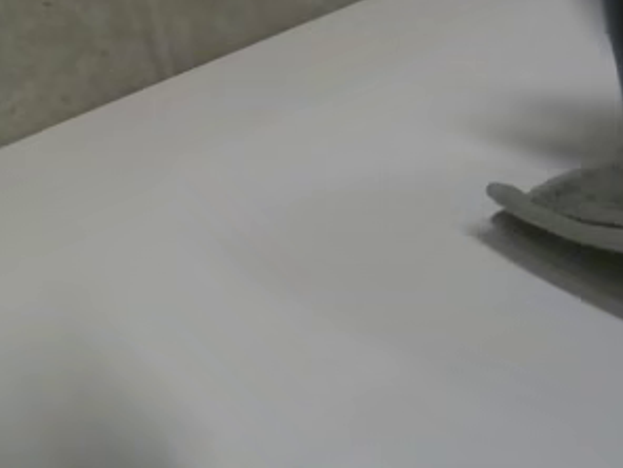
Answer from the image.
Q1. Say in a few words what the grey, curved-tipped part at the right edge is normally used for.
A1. gripping objects

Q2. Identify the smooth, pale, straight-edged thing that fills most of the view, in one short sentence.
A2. It appears to be a white tabletop.

Q3. How far is the spot at pixel (541,203) from me, looking through this camera?
A3. 0.318 metres

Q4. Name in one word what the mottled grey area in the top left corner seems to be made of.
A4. concrete

Q5. Which has the lower depth value, the spot at (573,203) or the spot at pixel (152,433)?
A5. The spot at pixel (152,433)

